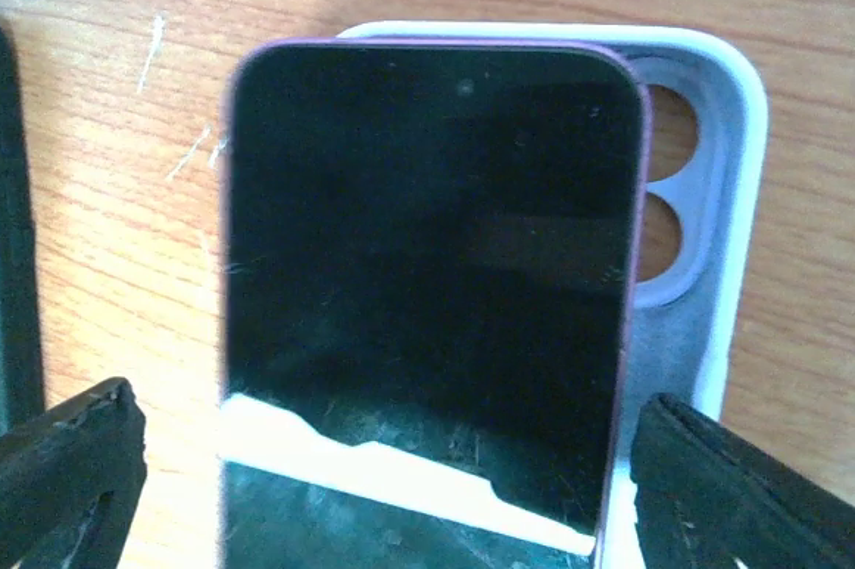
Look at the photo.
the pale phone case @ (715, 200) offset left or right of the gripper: right 5.3 cm
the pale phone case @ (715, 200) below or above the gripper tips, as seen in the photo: above
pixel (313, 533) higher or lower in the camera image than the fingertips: lower
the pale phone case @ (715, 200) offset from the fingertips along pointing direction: 1.6 cm
